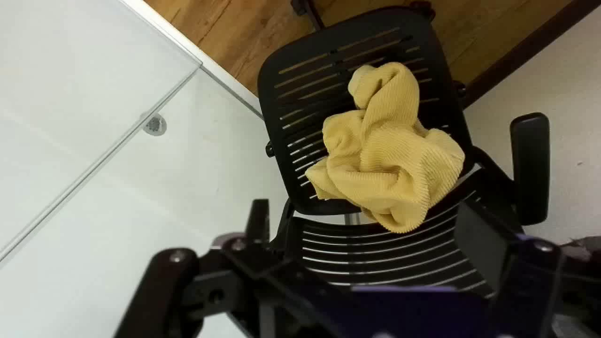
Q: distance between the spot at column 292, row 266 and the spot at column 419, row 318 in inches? approximately 1.4in
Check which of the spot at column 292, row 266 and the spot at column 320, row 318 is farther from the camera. the spot at column 292, row 266
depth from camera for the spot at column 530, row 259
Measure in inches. approximately 4.2in
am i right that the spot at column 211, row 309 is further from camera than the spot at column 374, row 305 yes
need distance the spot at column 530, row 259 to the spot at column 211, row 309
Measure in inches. approximately 4.0in
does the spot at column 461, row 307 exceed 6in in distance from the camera no
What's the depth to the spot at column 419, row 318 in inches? approximately 3.4in
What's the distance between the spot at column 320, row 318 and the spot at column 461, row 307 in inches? approximately 1.6in
